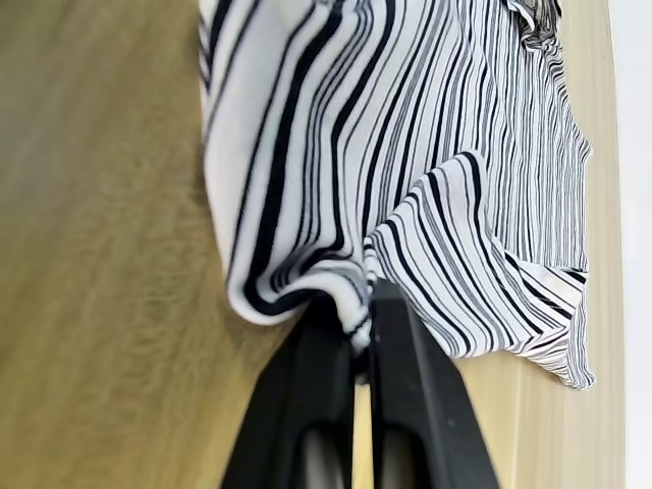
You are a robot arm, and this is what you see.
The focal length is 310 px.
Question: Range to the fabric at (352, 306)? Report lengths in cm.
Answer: Around 7.1 cm.

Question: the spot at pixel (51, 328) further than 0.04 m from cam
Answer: yes

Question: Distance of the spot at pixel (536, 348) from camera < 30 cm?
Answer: yes

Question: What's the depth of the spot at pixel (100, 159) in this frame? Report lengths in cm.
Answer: Roughly 7.5 cm from the viewpoint.

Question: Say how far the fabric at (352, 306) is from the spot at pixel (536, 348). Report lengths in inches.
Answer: Best guess: 7.8 in.

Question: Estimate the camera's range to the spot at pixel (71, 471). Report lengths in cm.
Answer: The camera is 7.3 cm from the spot at pixel (71, 471).

